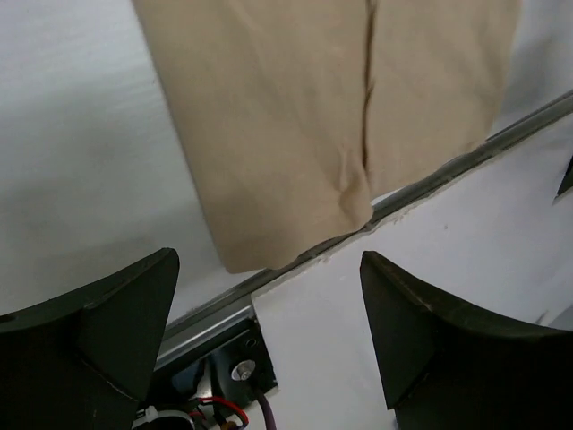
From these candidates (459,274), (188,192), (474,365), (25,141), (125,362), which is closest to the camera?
(474,365)

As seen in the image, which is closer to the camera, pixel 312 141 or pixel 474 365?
pixel 474 365

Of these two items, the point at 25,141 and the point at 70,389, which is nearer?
the point at 70,389

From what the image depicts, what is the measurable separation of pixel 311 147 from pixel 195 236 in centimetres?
8.0

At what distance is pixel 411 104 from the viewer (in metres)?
0.223

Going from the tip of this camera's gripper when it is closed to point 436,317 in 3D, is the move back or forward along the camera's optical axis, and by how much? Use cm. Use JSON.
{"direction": "back", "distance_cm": 7.1}

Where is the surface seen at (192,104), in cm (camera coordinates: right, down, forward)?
(-3.9, -5.0, 15.5)

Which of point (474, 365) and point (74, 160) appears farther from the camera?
point (74, 160)

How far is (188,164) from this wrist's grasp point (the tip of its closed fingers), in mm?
61

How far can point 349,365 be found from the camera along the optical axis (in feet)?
1.168

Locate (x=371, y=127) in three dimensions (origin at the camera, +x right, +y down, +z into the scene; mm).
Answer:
(56, -55, 214)

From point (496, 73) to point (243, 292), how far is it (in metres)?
0.238

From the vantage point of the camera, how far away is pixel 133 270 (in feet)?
0.386

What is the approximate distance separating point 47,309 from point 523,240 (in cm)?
52.3

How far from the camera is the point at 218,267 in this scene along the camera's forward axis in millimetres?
210

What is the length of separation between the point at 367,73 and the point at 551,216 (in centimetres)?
41.7

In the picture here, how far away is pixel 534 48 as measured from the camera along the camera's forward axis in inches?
10.60

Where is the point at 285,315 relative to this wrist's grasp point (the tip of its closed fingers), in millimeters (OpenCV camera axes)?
(9, 55, 110)

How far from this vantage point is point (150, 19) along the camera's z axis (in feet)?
0.434

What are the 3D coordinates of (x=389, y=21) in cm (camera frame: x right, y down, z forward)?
(5.9, -10.5, 18.6)

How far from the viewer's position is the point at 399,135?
9.06 inches

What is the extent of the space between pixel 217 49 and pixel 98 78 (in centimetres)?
4.9

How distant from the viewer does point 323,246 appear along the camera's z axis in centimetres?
25.2

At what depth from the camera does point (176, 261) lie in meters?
0.154

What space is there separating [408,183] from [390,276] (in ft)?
0.531

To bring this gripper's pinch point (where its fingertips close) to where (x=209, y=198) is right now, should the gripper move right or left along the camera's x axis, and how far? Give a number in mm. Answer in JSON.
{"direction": "left", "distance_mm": 31}

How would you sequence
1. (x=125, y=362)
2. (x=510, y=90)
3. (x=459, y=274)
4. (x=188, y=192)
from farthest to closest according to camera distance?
1. (x=459, y=274)
2. (x=510, y=90)
3. (x=188, y=192)
4. (x=125, y=362)
